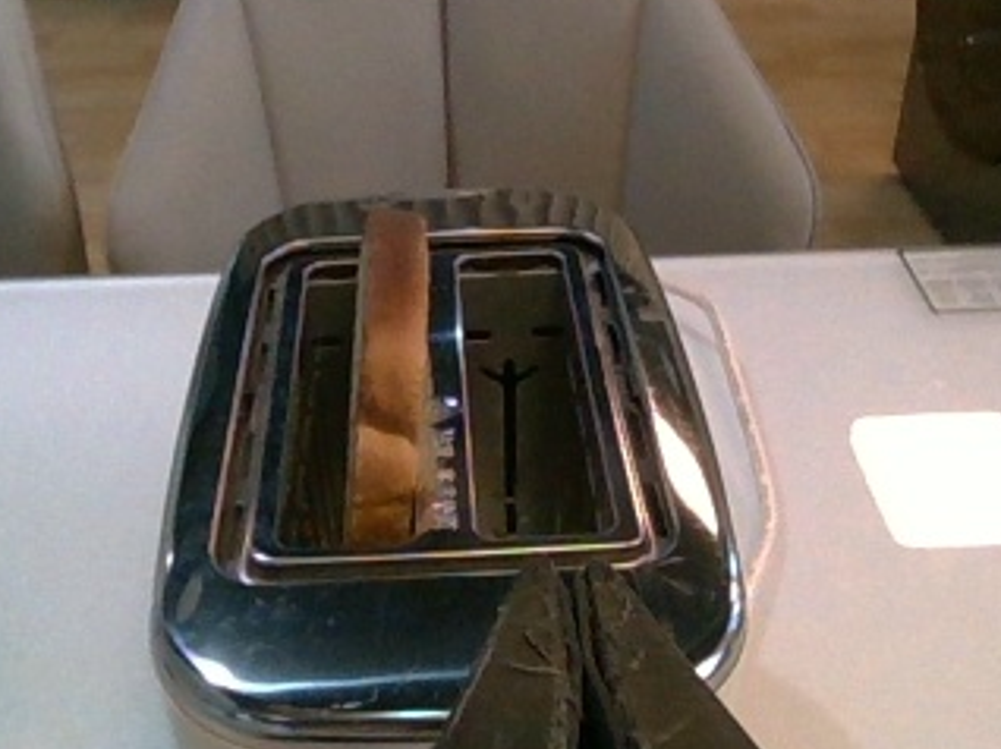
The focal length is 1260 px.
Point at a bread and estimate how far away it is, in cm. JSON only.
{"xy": [388, 461], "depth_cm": 34.0}
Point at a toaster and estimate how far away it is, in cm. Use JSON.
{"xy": [313, 659], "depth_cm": 29.0}
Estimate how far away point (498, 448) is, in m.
0.48
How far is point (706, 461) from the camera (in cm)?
35.2
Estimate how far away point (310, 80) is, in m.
0.91
